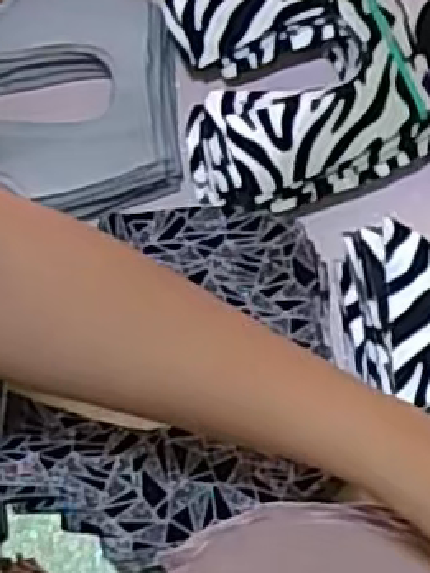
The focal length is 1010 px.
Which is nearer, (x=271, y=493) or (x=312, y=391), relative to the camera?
(x=312, y=391)

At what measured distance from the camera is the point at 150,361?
0.39 m

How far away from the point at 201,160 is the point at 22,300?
253 millimetres

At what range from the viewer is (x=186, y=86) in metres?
0.65

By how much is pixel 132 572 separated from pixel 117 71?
301 mm

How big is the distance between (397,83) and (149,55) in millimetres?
155

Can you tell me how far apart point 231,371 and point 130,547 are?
0.559 ft

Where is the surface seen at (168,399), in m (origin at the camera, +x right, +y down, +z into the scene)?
(-0.018, 0.043, 0.395)

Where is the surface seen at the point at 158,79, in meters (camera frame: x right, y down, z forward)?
(-0.035, -0.129, 0.626)

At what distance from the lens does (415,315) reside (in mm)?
509

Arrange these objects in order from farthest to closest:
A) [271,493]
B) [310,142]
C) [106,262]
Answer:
[310,142] > [271,493] > [106,262]

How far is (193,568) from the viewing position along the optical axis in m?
0.49

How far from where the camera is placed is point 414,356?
504mm

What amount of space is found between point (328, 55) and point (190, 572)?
337 mm

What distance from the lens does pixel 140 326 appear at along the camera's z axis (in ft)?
1.26

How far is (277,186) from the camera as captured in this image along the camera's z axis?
0.58 metres

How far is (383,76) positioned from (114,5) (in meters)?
0.18

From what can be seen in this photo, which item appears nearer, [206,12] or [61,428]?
[61,428]

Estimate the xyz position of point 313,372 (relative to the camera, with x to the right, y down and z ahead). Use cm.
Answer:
(3.9, 3.4, 40.4)

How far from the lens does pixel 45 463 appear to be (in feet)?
1.78

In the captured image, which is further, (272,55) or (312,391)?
(272,55)

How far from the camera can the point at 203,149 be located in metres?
0.60

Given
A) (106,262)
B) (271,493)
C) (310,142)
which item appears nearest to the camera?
(106,262)
